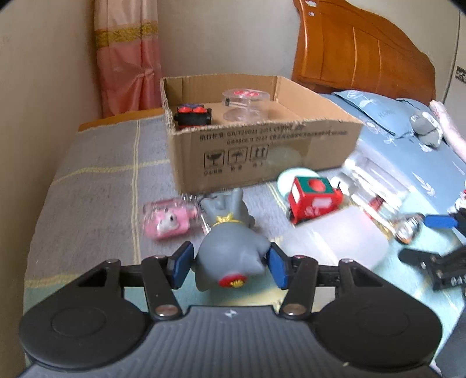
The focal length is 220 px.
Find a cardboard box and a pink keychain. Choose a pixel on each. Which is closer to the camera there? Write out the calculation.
Cardboard box: pixel (308, 131), depth ≈ 22.4 cm
Pink keychain: pixel (169, 218), depth ≈ 18.0 cm
Compare the depths: 18.0 < 22.4
Answer: pink keychain
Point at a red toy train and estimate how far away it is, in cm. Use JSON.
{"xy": [313, 197], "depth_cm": 18.0}
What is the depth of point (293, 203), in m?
0.20
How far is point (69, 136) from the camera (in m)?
0.40
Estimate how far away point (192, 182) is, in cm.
21.8
